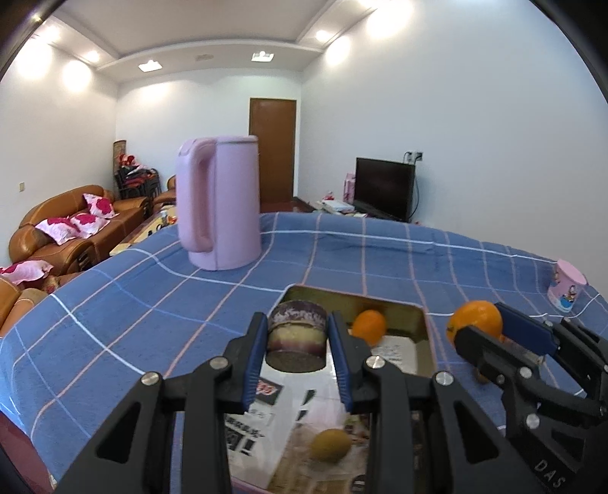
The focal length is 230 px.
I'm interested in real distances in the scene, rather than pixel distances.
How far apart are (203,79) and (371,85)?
309.5 cm

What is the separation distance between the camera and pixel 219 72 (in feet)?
9.803

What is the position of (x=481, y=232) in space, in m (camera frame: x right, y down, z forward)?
(1.083, -0.163, 1.050)

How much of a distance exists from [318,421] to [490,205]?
1421 mm

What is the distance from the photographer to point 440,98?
108.1 centimetres

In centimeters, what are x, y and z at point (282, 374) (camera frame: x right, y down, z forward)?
(-1.3, 10.1, 18.8)

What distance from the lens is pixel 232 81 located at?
314.4 cm

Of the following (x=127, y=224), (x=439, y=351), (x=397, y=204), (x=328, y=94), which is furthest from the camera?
(x=328, y=94)

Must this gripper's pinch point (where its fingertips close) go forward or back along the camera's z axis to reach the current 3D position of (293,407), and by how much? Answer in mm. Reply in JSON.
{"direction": "forward", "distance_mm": 27}

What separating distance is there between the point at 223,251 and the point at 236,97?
423.9 centimetres

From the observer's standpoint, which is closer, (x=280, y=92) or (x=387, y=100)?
(x=387, y=100)

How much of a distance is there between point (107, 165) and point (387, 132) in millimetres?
4172

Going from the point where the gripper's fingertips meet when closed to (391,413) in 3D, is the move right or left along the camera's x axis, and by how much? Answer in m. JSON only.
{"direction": "right", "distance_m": 0.027}

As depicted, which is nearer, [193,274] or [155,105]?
[193,274]

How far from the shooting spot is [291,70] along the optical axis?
334.3cm

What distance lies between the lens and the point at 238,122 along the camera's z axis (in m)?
3.519

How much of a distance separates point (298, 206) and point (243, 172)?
390.4 cm

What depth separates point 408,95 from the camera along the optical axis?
1.359m

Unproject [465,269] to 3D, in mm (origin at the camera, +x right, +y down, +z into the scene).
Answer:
(321, 19, 361)

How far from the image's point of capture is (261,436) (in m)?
0.131

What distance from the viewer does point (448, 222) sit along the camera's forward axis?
1.296 meters

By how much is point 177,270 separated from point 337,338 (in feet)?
1.091

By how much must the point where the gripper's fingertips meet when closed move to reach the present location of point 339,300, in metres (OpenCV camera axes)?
(0.045, 0.008, 0.109)

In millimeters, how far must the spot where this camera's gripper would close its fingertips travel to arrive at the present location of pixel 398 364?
137

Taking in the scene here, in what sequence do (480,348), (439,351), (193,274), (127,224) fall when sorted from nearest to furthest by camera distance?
(480,348) < (439,351) < (193,274) < (127,224)

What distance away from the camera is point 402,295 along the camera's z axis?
0.313 meters

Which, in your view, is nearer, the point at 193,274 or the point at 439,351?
the point at 439,351
